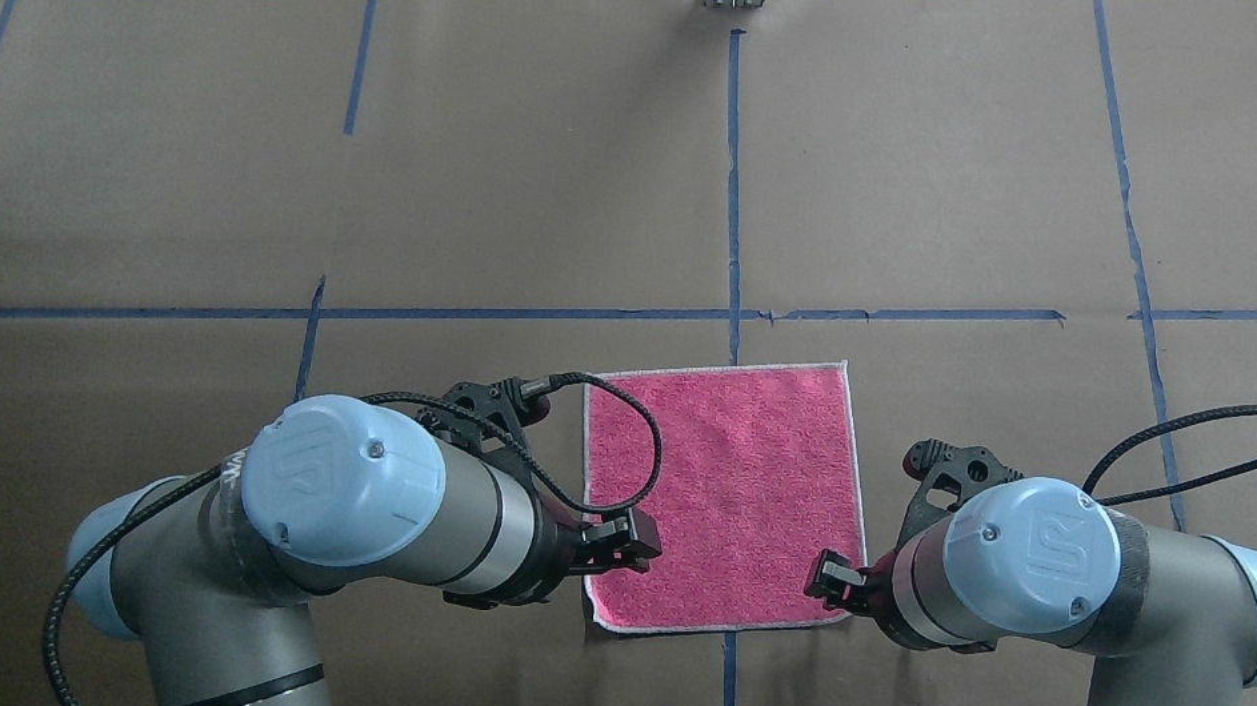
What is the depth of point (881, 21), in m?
1.02
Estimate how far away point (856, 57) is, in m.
1.01
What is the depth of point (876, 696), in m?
0.77
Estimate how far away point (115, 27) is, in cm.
101.9
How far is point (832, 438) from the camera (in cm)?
85.1
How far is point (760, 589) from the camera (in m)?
0.80
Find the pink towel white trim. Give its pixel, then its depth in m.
(757, 477), 0.837 m
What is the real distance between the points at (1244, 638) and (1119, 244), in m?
0.55
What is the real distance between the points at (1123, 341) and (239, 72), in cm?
95.2
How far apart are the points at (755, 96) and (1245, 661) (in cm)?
73.3
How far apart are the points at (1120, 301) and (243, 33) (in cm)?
97.2
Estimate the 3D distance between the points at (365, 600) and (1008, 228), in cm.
69.7
